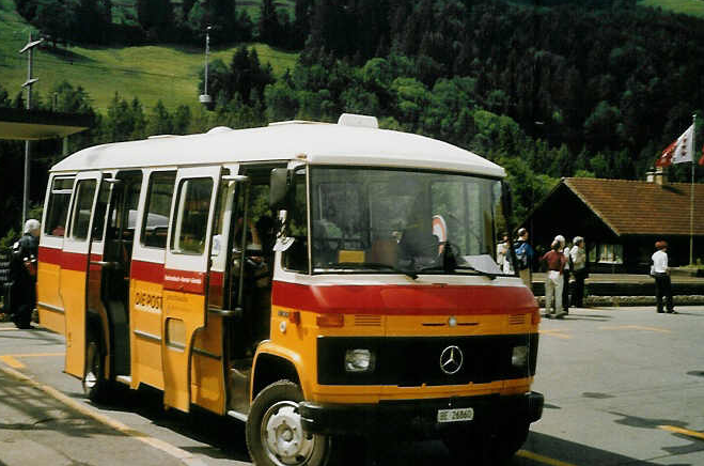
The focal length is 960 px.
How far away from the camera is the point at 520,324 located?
7.70 meters

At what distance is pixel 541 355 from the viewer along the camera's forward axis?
51.4 ft

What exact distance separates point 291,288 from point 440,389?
1353 mm

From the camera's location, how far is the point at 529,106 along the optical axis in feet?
232

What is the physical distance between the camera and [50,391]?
11.0 metres

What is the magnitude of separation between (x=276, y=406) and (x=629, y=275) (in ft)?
154

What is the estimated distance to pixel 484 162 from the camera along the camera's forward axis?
8196mm

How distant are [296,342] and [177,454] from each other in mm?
1730

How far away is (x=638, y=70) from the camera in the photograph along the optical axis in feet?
152

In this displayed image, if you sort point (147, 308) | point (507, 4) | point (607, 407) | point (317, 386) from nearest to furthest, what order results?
point (317, 386) → point (147, 308) → point (607, 407) → point (507, 4)

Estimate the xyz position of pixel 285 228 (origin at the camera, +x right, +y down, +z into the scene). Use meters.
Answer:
(-0.52, -0.04, 7.52)

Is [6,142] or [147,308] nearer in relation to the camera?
[147,308]

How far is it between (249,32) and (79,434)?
65130 millimetres

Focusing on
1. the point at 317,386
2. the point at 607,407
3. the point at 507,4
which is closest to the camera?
the point at 317,386

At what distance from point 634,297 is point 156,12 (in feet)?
136

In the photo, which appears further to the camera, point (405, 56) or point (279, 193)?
point (405, 56)

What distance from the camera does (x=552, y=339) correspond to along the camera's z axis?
17948 millimetres

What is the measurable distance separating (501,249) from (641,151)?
5065 cm

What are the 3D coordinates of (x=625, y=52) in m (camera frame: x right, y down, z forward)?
(13.23, -8.72, 47.08)

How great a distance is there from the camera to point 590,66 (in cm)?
5165

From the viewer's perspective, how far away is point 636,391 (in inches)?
492

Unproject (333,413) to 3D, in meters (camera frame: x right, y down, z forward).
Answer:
(-0.13, 1.29, 6.93)
